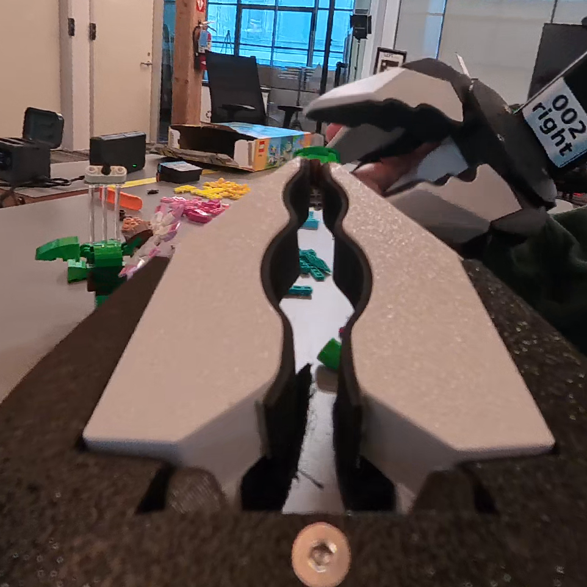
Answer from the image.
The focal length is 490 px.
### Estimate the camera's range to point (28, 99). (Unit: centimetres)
Its depth is about 410.9 cm.

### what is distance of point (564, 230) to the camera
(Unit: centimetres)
Maybe 31.5 cm.

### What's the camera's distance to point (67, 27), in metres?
Around 4.089 m.

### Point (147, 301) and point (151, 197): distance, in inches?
22.7 in

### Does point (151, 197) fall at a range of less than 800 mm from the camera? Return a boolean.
True

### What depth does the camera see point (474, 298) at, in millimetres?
87 mm or so.

